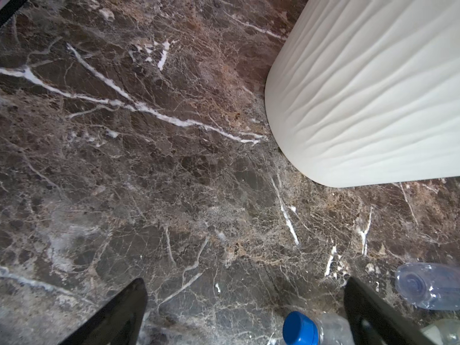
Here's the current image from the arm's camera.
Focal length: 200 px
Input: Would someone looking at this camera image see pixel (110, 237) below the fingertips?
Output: No.
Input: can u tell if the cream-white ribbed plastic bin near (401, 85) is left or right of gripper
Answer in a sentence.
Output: The side of the gripper that the cream-white ribbed plastic bin near (401, 85) is on is the right.
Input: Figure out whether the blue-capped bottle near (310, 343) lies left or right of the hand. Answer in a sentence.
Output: Horizontally, the blue-capped bottle near (310, 343) is offset from the gripper to the right.
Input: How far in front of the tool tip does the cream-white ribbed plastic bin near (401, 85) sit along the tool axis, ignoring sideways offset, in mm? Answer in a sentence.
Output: Looking down the gripper's axis, the fingertips are behind the cream-white ribbed plastic bin near (401, 85) by 73 mm.
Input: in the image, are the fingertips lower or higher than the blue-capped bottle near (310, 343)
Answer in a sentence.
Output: The fingertips are higher in the image.
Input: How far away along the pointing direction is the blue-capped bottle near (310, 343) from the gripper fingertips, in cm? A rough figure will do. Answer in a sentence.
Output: In the pointing direction, the distance still to close between the jaws and the blue-capped bottle near (310, 343) is 4 cm.
